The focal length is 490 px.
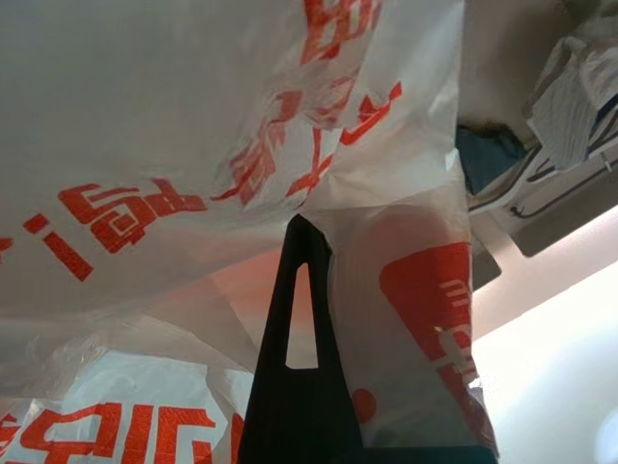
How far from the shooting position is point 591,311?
4.693 ft

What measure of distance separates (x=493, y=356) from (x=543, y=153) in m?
0.704

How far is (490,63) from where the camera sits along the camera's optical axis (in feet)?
3.446

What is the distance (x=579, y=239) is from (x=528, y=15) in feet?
2.048

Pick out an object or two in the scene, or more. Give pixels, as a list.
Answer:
- new bag (104,156)

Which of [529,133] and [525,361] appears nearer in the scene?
[529,133]

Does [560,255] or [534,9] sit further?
[560,255]

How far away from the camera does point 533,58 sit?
1.042m

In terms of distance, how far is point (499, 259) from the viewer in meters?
1.370

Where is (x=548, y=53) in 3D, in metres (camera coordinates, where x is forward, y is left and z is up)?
(1.033, -0.496, 0.371)

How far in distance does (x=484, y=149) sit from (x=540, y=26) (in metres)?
0.271

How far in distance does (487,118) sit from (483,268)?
440mm

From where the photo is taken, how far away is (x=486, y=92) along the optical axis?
3.572 ft

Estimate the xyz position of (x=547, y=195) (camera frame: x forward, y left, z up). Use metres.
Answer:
(1.235, -0.593, 0.091)

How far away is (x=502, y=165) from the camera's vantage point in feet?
3.795

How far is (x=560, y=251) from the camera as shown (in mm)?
1346

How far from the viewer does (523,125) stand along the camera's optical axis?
44.43 inches
